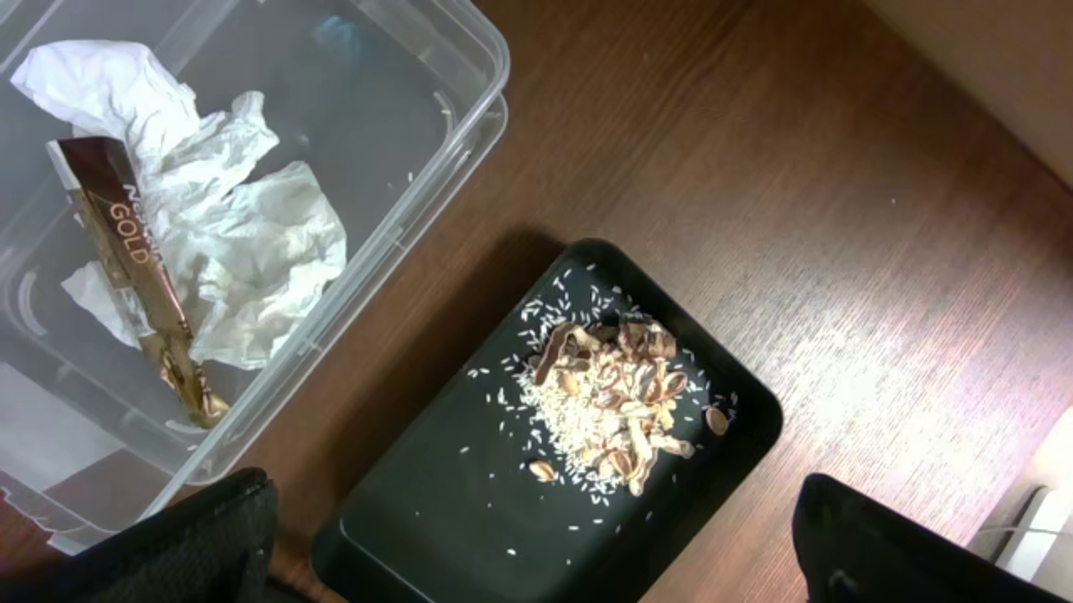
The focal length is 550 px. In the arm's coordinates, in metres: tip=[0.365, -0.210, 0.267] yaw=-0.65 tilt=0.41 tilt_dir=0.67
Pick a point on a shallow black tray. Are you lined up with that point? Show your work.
Shallow black tray: pixel (445, 508)
Where the gripper would land: (491, 339)
Offset right in the image ≈ -0.031 m
Offset up in the image ≈ -0.116 m
Image right, in the arm's axes = (cos(yaw), sin(yaw)) = (cos(-0.65), sin(-0.65)) = (0.796, -0.605)
Image up, in the arm's axes = (-sin(yaw), cos(yaw)) = (0.605, 0.796)
Move = offset right × image right + offset up × image up = -0.031 × (0.796, -0.605) + (-0.116) × (0.605, 0.796) = (-0.095, -0.074) m
New position = tip + move = (0.365, -0.210) + (-0.095, -0.074) = (0.270, -0.284) m
Length of the move = √((-0.095)² + (-0.074)²) = 0.120 m
Lined up (within 0.02 m)? 0.120 ≥ 0.02, so no
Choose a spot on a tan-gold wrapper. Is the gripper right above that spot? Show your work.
Tan-gold wrapper: pixel (91, 161)
Where the gripper would land: (491, 339)
Offset right in the image ≈ -0.207 m
Offset up in the image ≈ 0.099 m
Image right, in the arm's axes = (cos(yaw), sin(yaw)) = (cos(-0.65), sin(-0.65)) = (0.796, -0.605)
Image up, in the arm's axes = (-sin(yaw), cos(yaw)) = (0.605, 0.796)
Move = offset right × image right + offset up × image up = -0.207 × (0.796, -0.605) + 0.099 × (0.605, 0.796) = (-0.105, 0.204) m
New position = tip + move = (0.365, -0.210) + (-0.105, 0.204) = (0.260, -0.006) m
Length of the move = √((-0.105)² + 0.204²) = 0.229 m
Lined up (within 0.02 m)? 0.229 ≥ 0.02, so no
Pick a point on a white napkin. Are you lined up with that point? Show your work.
White napkin: pixel (252, 240)
Where the gripper would land: (491, 339)
Offset right in the image ≈ -0.143 m
Offset up in the image ≈ 0.062 m
Image right, in the arm's axes = (cos(yaw), sin(yaw)) = (cos(-0.65), sin(-0.65)) = (0.796, -0.605)
Image up, in the arm's axes = (-sin(yaw), cos(yaw)) = (0.605, 0.796)
Move = offset right × image right + offset up × image up = -0.143 × (0.796, -0.605) + 0.062 × (0.605, 0.796) = (-0.076, 0.136) m
New position = tip + move = (0.365, -0.210) + (-0.076, 0.136) = (0.289, -0.074) m
Length of the move = √((-0.076)² + 0.136²) = 0.156 m
Lined up (within 0.02 m)? 0.156 ≥ 0.02, so no
